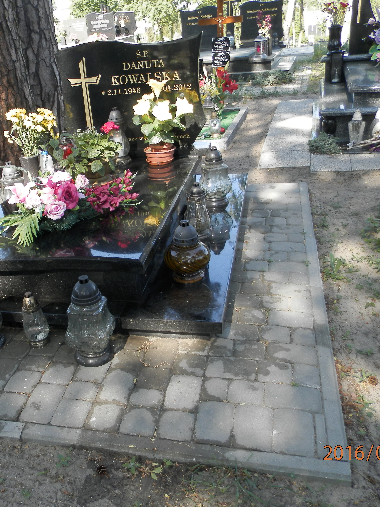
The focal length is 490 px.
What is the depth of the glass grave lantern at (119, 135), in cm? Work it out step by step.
Endpoints: (113, 107), (124, 169)
Real size ≈ 43.4 cm
Size in the image = √((124 - 113)² + (169 - 107)²) = 63 px
Distance = focal length · real size / size in the image = 490 · 43.4 / 63 = 337.6 cm
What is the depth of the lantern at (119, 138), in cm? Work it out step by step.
Endpoints: (113, 107), (124, 170)
Real size ≈ 43.8 cm
Size in the image = √((124 - 113)² + (170 - 107)²) = 64 px
Distance = focal length · real size / size in the image = 490 · 43.8 / 64 = 335.3 cm
